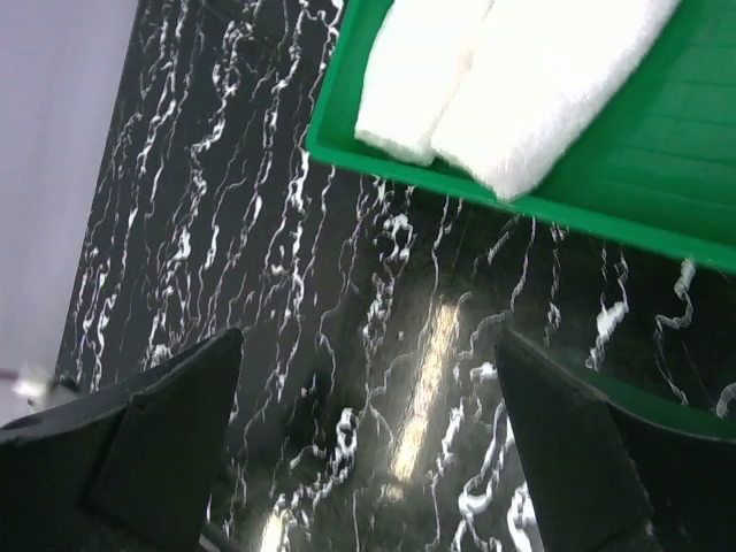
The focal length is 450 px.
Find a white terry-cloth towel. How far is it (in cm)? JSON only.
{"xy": [553, 60], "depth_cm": 26.9}
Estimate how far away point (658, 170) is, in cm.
31.4
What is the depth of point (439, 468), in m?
0.382
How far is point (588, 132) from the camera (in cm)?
34.0
